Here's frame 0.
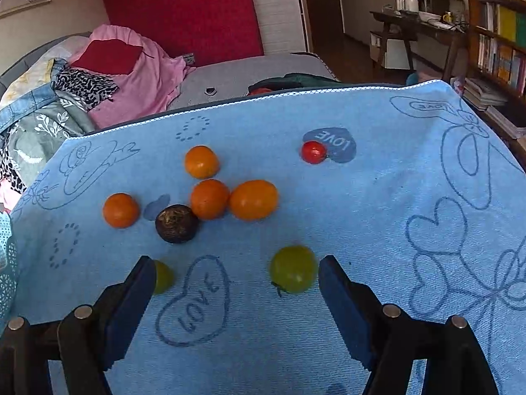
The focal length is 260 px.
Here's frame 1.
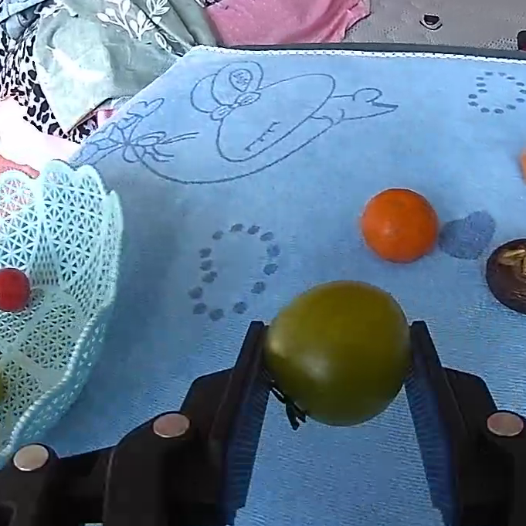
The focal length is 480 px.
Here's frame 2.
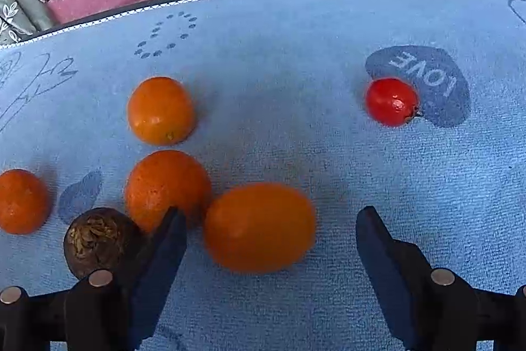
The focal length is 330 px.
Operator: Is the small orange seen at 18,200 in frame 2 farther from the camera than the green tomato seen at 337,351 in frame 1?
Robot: Yes.
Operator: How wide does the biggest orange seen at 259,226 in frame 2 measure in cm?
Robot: About 4.2 centimeters.
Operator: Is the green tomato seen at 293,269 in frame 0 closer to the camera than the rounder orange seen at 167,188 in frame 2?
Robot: No.
